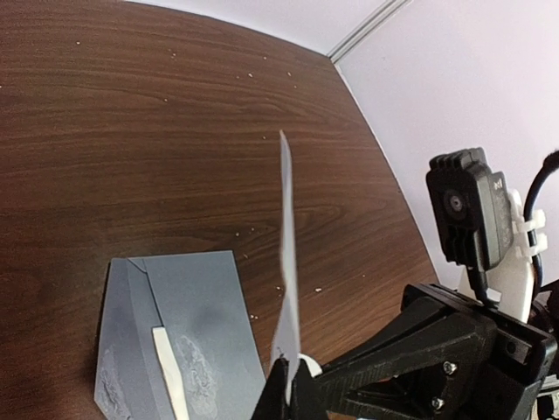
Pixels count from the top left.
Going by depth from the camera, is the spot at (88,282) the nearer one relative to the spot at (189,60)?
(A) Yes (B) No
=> A
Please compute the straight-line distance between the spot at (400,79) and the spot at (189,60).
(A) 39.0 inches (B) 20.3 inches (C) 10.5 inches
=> B
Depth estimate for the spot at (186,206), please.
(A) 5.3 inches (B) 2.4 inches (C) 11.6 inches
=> C
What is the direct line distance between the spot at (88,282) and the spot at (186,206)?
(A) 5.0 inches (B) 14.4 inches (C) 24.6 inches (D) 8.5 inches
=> A
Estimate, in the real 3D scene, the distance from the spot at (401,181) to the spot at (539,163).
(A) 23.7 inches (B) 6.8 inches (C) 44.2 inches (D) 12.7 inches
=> D
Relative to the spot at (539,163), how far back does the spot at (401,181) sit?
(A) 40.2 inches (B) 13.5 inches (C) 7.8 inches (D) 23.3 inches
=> C
